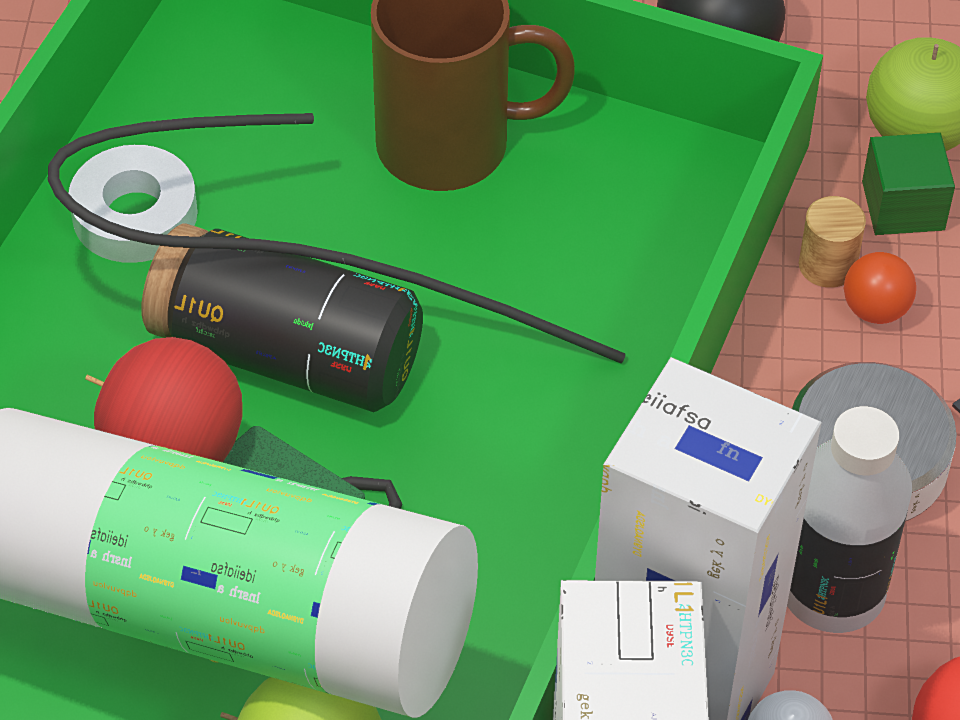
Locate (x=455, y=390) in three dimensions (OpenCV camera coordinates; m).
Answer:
(-0.013, 0.016, 1.398)

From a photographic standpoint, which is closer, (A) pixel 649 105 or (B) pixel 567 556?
(B) pixel 567 556

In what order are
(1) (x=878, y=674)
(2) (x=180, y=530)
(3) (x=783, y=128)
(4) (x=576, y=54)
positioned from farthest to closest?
(4) (x=576, y=54), (3) (x=783, y=128), (1) (x=878, y=674), (2) (x=180, y=530)

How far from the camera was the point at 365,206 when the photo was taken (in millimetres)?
1474

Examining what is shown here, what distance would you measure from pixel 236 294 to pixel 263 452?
8.5 cm

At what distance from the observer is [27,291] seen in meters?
1.436

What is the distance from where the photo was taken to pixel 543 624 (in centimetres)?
131.2

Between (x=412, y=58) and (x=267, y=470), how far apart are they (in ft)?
0.781

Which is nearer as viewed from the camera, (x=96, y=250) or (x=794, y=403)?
(x=794, y=403)

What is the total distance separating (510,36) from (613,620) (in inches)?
16.51

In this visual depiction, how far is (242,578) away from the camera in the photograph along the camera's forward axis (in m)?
1.162

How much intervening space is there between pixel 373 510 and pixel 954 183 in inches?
18.70

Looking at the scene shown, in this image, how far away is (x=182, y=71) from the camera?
1534 mm

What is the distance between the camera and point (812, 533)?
1258mm

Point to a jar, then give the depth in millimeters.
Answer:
(287, 318), 1350 millimeters

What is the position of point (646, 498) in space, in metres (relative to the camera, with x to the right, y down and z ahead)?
(0.070, 0.059, 1.118)

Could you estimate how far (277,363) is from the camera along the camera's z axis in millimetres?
1360

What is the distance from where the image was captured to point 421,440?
1.379 m

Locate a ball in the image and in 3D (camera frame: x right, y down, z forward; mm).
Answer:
[880, 287], at (212, -38, 1401)
